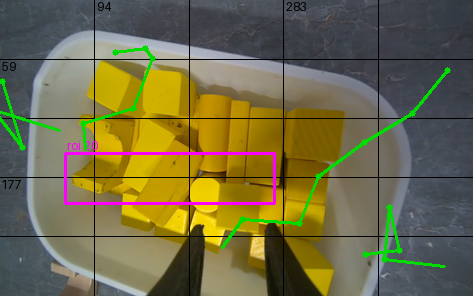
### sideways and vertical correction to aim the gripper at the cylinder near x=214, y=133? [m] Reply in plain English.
Approximately 0.016 m to the left and 0.031 m up.

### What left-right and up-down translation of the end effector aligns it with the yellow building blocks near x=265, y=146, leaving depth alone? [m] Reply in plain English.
Correction is 0.026 m to the right and 0.025 m up.

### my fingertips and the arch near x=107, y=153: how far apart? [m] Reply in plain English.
Roughly 0.136 m.

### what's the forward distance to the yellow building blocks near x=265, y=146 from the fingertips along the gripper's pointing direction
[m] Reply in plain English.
About 0.058 m.

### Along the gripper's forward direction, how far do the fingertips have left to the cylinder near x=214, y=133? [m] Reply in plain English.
0.067 m or so.

